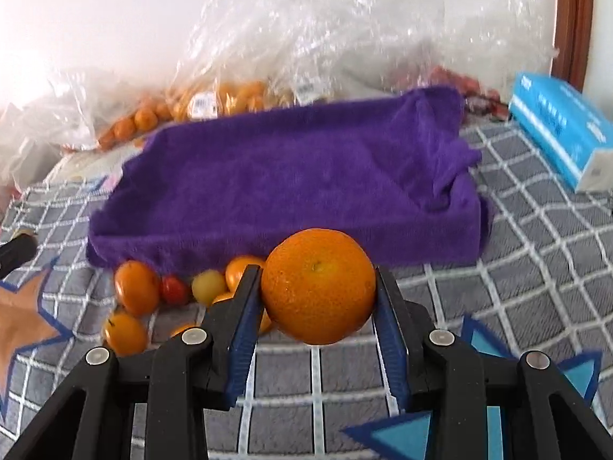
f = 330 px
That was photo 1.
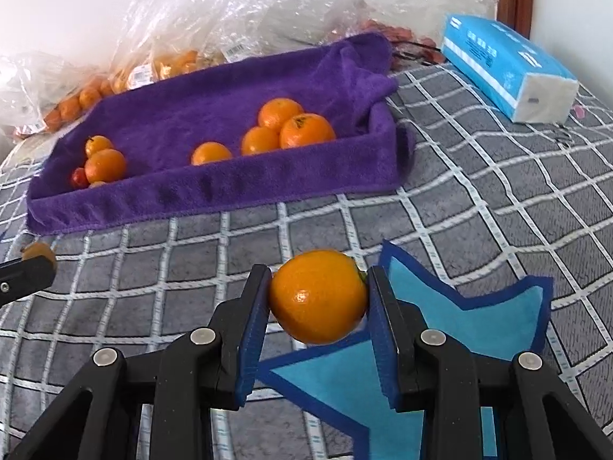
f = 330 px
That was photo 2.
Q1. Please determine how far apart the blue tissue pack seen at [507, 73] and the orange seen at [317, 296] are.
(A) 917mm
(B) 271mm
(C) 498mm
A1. B

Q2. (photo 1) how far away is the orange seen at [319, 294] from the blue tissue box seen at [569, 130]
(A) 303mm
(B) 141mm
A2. A

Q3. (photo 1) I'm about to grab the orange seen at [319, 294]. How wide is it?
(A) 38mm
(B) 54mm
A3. A

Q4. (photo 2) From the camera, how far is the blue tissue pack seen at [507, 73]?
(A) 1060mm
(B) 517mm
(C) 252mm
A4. C

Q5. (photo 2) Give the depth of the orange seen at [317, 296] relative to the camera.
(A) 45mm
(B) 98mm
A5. B

